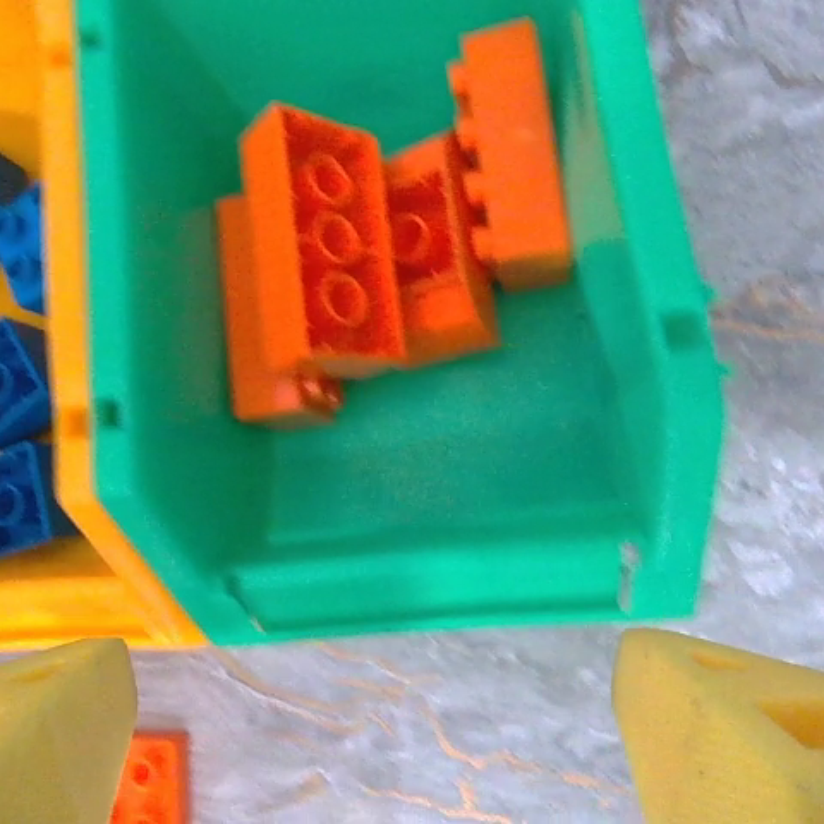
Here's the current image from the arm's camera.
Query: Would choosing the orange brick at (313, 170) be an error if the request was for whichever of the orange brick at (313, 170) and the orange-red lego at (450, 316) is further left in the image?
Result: No
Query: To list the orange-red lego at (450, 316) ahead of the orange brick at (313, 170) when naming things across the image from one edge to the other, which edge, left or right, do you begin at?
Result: Right
